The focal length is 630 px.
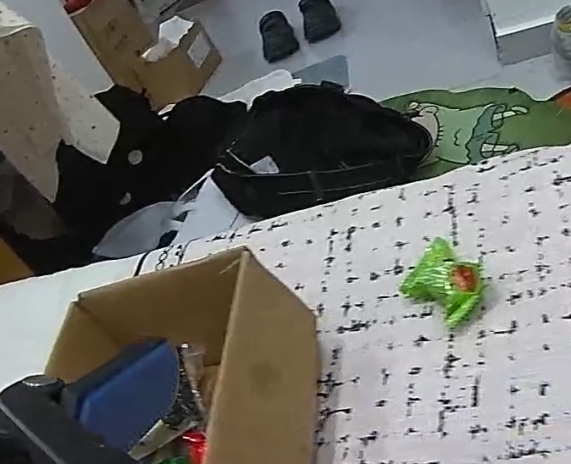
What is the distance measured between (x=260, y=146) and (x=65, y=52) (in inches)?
35.84

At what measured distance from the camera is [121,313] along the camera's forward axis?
432mm

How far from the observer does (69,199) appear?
1.419 metres

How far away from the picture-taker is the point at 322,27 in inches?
72.71

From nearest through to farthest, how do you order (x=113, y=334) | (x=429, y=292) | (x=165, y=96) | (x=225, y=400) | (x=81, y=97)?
1. (x=225, y=400)
2. (x=429, y=292)
3. (x=113, y=334)
4. (x=81, y=97)
5. (x=165, y=96)

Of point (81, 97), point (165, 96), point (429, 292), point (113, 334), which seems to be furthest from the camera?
point (165, 96)

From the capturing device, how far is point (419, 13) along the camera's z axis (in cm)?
169.8

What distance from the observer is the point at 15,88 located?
113.6cm

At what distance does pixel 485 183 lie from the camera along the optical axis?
1.450 ft

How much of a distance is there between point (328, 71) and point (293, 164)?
0.688m

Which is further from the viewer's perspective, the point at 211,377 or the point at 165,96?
the point at 165,96

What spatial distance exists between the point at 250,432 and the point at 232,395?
21 mm

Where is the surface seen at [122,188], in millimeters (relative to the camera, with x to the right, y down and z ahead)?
(-399, -102, 1509)

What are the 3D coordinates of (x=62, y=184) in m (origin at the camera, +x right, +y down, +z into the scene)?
(-0.500, -0.100, 1.349)

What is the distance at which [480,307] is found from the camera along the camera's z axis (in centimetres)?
38.2

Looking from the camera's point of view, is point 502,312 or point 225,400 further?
point 502,312

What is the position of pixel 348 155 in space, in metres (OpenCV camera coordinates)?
(0.113, -0.138, 1.129)

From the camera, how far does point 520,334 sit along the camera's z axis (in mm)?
350

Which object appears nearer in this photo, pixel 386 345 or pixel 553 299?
pixel 553 299

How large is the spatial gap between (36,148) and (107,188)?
0.880 ft

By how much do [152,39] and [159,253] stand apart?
1.664m

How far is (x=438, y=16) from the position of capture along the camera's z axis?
1.637 m

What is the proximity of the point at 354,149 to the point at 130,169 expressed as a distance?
61.8cm
